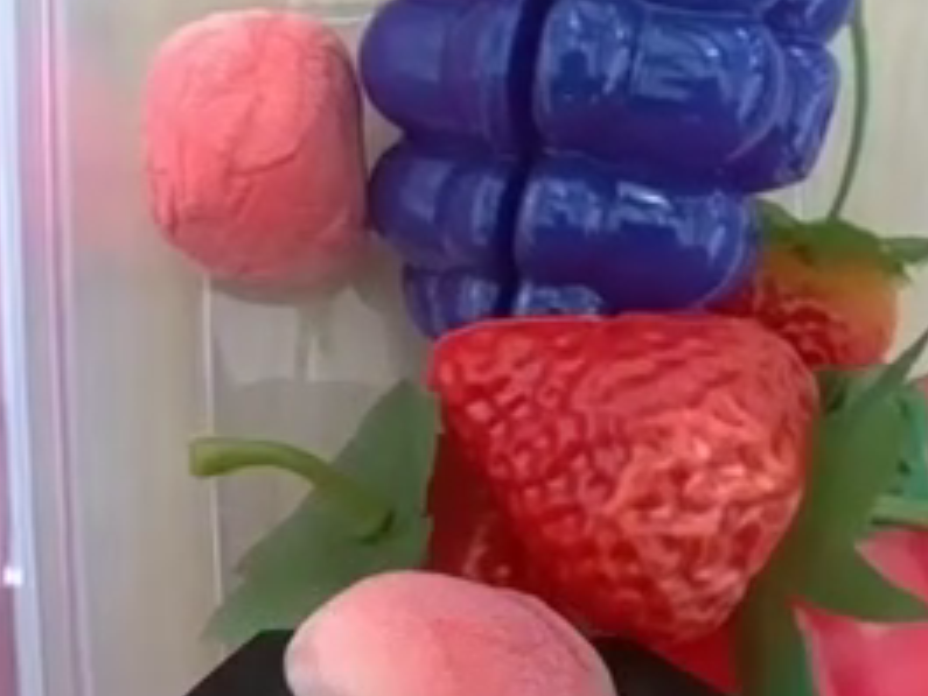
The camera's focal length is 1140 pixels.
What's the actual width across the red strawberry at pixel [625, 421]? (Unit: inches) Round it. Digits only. 1
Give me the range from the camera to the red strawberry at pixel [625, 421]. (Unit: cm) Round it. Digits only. 10
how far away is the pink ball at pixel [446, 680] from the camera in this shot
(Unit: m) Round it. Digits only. 0.09
